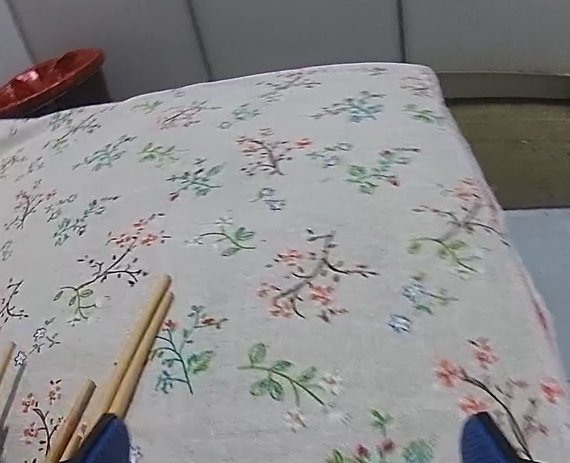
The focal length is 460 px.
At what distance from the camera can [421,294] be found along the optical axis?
0.197m

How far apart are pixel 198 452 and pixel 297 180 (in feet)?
0.546

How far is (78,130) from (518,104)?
0.901 meters

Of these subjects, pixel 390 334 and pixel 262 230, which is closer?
pixel 390 334

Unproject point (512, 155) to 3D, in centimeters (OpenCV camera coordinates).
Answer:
(42.3, -15.5, 78.1)

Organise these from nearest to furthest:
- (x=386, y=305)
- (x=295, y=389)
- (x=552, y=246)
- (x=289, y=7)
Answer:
(x=295, y=389)
(x=386, y=305)
(x=552, y=246)
(x=289, y=7)

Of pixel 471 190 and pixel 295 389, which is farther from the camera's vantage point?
pixel 471 190

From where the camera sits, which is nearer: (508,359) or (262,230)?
(508,359)

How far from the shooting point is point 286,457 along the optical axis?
15.5 centimetres

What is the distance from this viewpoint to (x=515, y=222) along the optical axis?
0.655 metres

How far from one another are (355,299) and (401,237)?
0.144 ft

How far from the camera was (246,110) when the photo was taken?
351 mm

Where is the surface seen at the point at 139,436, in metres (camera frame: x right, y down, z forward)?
(-0.062, 0.084, 0.172)

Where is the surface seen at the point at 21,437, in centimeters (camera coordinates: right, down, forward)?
(-13.1, 9.5, 18.0)

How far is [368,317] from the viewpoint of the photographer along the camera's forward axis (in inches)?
7.68

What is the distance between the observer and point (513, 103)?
917 millimetres

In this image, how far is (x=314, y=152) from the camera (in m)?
0.292

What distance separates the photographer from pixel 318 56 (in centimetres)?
88.8

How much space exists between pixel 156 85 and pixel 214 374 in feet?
2.892

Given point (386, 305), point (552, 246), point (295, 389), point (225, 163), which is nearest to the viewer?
point (295, 389)

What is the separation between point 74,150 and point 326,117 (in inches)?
8.70

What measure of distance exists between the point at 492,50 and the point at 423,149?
2.418 ft

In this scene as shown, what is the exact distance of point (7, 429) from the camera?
0.184m
